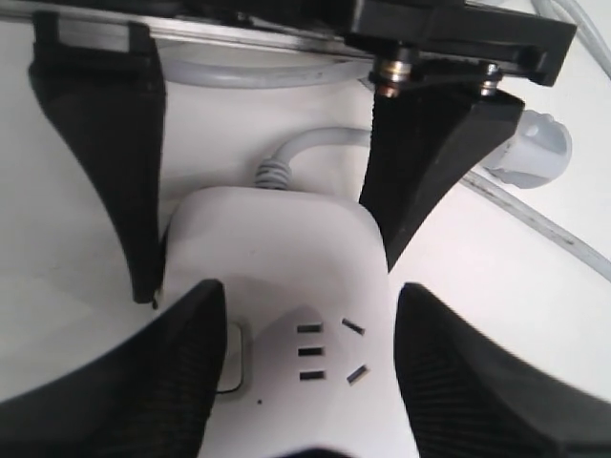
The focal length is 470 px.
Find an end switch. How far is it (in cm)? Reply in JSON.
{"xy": [233, 358], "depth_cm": 12.8}
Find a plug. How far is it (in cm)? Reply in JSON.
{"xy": [530, 148], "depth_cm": 20.1}
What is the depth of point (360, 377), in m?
0.14
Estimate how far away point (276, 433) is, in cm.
12.5
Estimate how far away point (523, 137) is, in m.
0.20
